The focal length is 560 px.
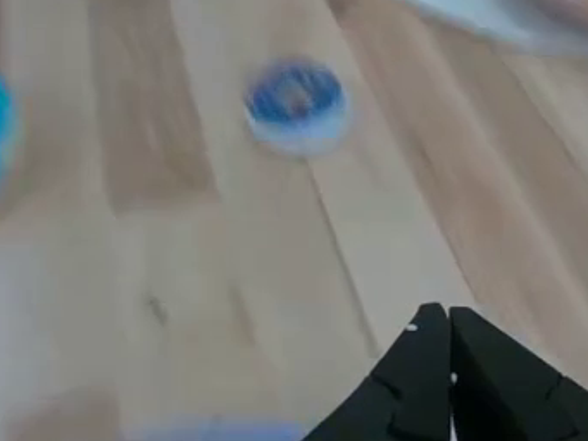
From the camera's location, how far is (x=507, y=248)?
229 mm

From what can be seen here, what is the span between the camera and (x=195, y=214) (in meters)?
0.257

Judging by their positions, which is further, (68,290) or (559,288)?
(68,290)

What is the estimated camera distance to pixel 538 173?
0.250 meters

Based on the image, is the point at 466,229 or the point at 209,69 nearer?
the point at 466,229

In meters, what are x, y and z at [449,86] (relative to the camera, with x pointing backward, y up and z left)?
(-0.287, 0.070, -0.082)

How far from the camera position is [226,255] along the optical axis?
24.3 cm

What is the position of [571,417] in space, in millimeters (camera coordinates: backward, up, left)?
(-59, -23, -31)

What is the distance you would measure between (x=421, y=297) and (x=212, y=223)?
0.315 ft

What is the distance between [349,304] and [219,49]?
0.170 meters

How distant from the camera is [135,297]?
236 millimetres

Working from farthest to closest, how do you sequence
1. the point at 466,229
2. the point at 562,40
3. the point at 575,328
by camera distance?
the point at 562,40, the point at 466,229, the point at 575,328

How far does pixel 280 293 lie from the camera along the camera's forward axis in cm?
23.0

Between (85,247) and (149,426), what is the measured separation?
8.5cm

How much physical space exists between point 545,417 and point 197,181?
8.77 inches

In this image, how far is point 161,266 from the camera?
0.243m

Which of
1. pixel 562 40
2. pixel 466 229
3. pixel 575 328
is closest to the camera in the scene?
pixel 575 328

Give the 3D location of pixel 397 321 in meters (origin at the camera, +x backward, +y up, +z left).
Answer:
(-0.217, -0.040, -0.041)

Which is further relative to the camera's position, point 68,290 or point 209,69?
point 209,69

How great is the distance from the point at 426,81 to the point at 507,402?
24.9 centimetres

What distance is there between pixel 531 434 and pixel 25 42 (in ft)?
1.137

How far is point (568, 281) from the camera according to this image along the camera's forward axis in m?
0.217

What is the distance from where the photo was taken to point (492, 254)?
0.229m
